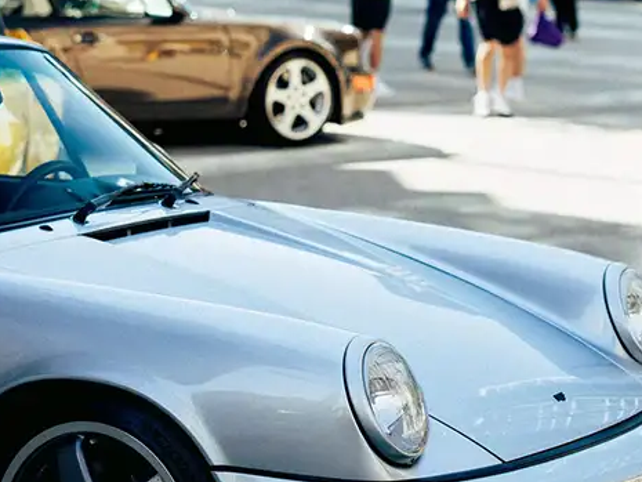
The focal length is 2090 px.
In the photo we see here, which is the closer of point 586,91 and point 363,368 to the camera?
point 363,368

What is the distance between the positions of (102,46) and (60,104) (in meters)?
7.04

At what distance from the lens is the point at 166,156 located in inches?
214

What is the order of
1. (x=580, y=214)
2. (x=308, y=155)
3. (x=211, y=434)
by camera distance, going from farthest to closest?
(x=308, y=155) > (x=580, y=214) > (x=211, y=434)

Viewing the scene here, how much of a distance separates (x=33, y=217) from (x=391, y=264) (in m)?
0.83

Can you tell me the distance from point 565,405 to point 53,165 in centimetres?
146

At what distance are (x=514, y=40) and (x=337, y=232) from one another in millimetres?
10103

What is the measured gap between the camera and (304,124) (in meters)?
13.2

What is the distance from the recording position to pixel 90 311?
405cm

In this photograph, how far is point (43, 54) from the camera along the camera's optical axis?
209 inches

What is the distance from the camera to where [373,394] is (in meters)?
3.87

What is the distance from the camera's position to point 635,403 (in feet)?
14.5

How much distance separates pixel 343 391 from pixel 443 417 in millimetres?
314

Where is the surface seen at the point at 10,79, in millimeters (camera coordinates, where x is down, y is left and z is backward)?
(-396, 762, -5115)

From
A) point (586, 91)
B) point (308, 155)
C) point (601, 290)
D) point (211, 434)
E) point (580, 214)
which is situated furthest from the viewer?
point (586, 91)

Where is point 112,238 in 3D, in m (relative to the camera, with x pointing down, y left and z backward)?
(-0.01, 0.46, -4.62)

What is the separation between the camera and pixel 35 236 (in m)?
4.57

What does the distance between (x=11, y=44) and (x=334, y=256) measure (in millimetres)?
1076

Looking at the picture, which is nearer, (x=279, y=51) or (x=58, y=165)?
(x=58, y=165)

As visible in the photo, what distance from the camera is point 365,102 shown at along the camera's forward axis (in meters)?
13.3

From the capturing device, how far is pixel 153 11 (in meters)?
12.5

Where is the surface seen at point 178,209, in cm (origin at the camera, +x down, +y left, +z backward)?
(-7, 34, -493)

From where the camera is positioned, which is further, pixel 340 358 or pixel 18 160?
pixel 18 160
